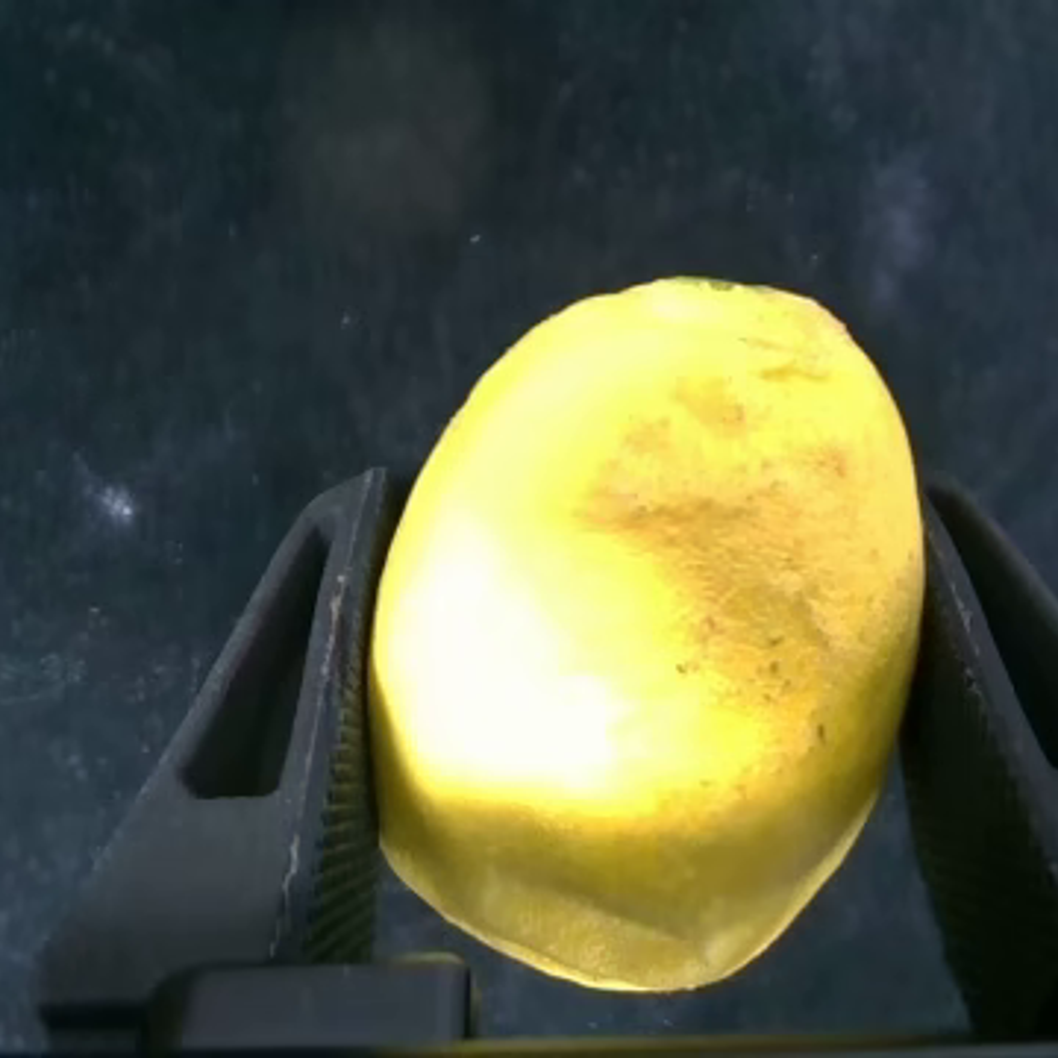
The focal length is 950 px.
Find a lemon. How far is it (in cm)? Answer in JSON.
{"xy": [653, 589], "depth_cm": 7.8}
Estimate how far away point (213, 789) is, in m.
0.078
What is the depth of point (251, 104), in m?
0.128
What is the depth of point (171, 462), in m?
0.130
